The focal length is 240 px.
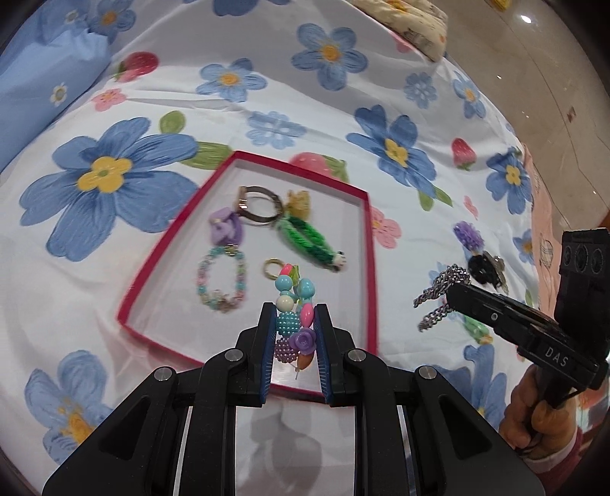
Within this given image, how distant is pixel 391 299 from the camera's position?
0.259m

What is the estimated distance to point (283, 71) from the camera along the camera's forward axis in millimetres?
401

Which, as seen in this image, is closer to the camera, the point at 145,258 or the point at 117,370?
the point at 117,370

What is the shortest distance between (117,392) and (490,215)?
918 mm

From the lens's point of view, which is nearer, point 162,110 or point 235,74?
point 162,110

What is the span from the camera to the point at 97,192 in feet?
0.688

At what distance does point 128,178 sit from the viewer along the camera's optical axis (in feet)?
0.781

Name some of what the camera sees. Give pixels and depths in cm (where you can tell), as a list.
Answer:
- small gold ring (272, 267)
- colourful bead bracelet (294, 305)
- purple flower charm (226, 229): 24.5 cm
- green woven band (305, 237)
- red tray (369, 244): 27.3 cm
- pastel bead bracelet (221, 279)

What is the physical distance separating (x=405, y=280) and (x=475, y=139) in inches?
25.14

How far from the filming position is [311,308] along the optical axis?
4.55 inches

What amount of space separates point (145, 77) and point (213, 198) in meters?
0.391

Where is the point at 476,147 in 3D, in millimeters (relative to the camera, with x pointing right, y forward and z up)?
(594, 536, 338)

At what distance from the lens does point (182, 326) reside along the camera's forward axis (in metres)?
0.175

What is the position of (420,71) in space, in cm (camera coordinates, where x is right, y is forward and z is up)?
(33.2, 41.5, 47.2)

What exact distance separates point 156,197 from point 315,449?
0.977 feet

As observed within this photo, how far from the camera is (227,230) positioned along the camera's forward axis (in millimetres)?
245

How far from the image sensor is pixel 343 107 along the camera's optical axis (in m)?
0.469

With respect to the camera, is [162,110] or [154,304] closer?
[154,304]
